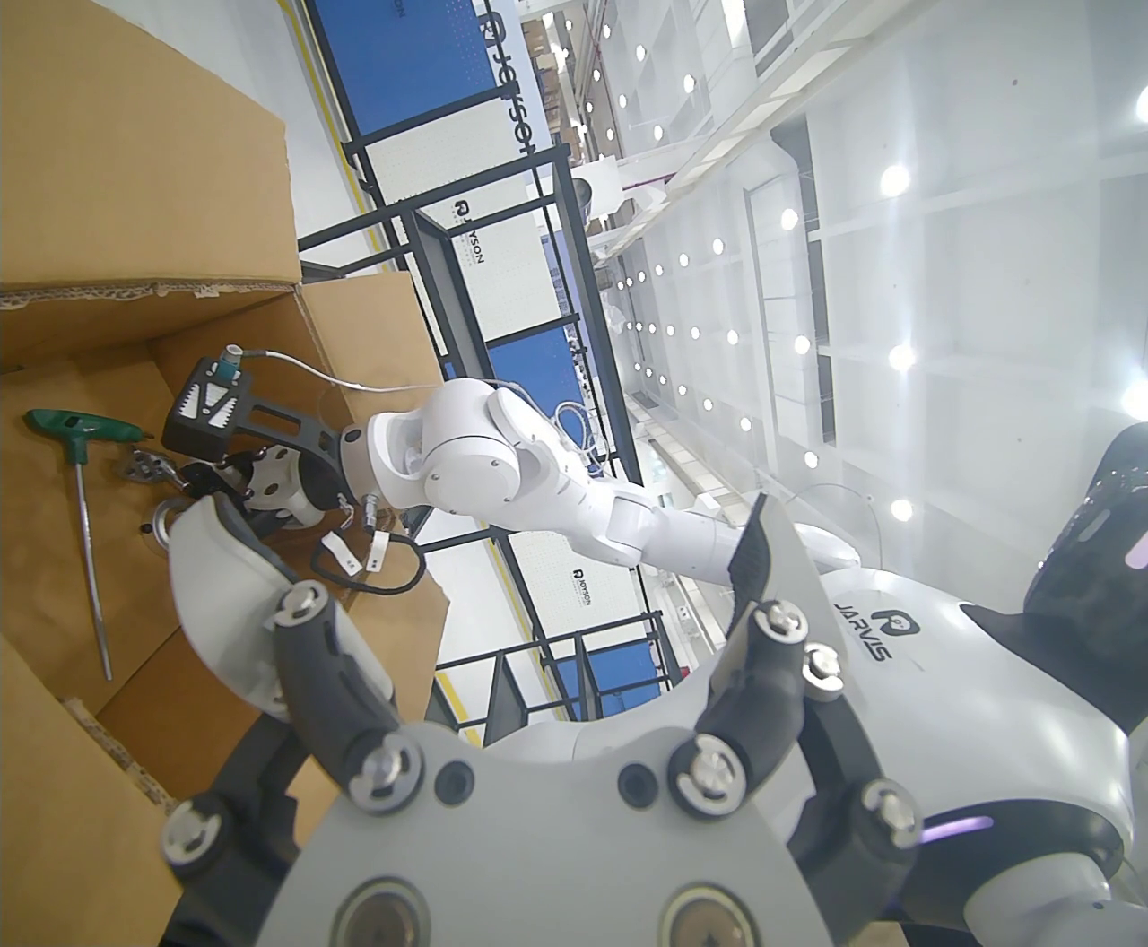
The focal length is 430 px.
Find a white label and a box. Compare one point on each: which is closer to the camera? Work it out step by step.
White label: pixel (352, 563), depth ≈ 33.7 cm
Box: pixel (149, 221), depth ≈ 20.0 cm
Depths: 20.0 < 33.7
Answer: box
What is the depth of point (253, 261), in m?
0.29
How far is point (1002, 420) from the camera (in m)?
3.49
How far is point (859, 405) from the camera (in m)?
4.62
